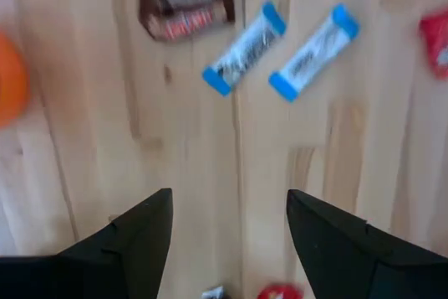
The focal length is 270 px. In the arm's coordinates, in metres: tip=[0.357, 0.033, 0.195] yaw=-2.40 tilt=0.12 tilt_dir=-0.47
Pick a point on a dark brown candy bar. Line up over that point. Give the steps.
Dark brown candy bar: pixel (173, 19)
Spot straight below the gripper: (223, 128)
Offset right in the picture ≈ -0.049 m
Offset up in the picture ≈ 0.108 m
Picture right, in the arm's axes = (cos(yaw), sin(yaw)) = (cos(-2.40), sin(-2.40)) = (-0.737, -0.675)
Picture up, in the arm's axes = (-sin(yaw), cos(yaw)) = (0.675, -0.737)
Move = offset right × picture right + offset up × picture up = -0.049 × (-0.737, -0.675) + 0.108 × (0.675, -0.737) = (0.109, -0.047) m
Goal = tip + move = (0.357, 0.033) + (0.109, -0.047) = (0.466, -0.014) m
Distance to move = √(0.109² + (-0.047)²) = 0.119 m
Lined up before moving (within 0.02 m)? 0.119 ≥ 0.02, so no
